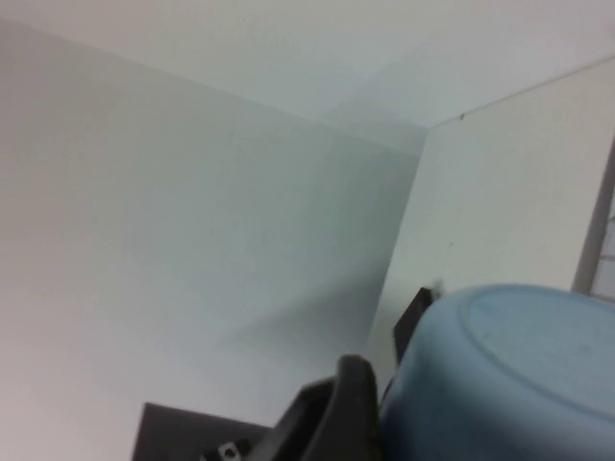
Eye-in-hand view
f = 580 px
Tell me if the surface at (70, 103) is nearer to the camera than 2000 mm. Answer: Yes.
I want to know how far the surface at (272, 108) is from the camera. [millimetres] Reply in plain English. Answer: The range from the camera to the surface at (272, 108) is 1056 mm.
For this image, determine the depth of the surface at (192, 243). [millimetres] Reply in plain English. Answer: The surface at (192, 243) is at a depth of 1026 mm.
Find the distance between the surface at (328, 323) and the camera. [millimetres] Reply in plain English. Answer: Along the camera's viewing axis, the surface at (328, 323) is 1117 mm out.
